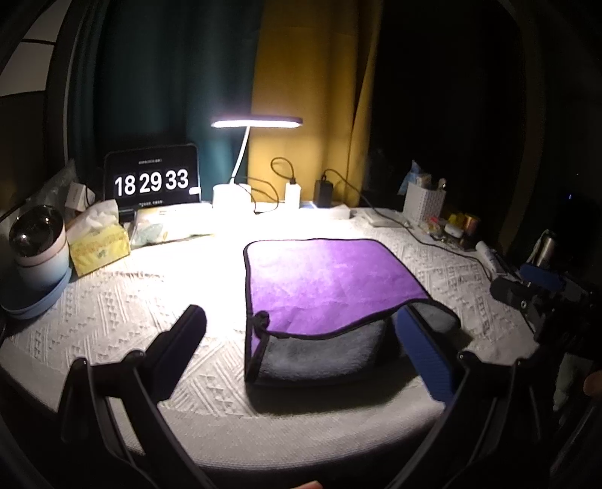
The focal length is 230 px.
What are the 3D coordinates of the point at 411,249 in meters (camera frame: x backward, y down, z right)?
(-0.493, 0.015, 0.261)

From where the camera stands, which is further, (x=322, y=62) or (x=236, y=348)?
(x=322, y=62)

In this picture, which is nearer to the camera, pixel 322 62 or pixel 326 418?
pixel 326 418

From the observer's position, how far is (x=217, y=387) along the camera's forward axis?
188 mm

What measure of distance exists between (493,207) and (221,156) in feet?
3.81

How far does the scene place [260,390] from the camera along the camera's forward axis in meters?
0.20

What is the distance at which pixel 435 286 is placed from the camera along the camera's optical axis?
37.1 cm

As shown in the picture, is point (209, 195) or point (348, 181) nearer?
point (209, 195)

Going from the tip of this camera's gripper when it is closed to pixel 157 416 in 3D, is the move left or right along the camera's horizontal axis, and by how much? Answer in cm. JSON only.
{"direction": "left", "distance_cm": 3.9}

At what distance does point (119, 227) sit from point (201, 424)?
354mm

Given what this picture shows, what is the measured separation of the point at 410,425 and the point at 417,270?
317 millimetres

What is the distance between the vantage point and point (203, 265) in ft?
1.19

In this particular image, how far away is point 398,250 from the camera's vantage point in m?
0.48

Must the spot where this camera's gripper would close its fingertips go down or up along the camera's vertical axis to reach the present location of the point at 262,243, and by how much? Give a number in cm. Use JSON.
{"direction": "up", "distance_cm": 3.4}

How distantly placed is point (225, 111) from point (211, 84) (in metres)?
0.08

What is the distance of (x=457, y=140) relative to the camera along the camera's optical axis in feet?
2.13

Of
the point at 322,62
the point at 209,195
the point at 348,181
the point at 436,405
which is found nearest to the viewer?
the point at 436,405

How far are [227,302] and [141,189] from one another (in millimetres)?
367

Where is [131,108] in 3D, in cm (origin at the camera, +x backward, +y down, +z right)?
(-39.6, -34.5, -43.3)

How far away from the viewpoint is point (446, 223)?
58.3cm

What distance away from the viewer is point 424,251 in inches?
19.32

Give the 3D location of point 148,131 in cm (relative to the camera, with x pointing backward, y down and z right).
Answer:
(-44.6, -28.7, -39.0)

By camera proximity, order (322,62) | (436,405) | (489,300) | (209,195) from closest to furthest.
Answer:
(436,405), (489,300), (322,62), (209,195)

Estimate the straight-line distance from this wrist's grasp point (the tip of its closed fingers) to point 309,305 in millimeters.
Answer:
186

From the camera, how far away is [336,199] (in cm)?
65.5

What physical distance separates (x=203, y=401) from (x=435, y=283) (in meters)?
0.42

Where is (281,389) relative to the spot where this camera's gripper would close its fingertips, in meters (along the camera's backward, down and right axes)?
(-0.068, 0.113, -0.018)
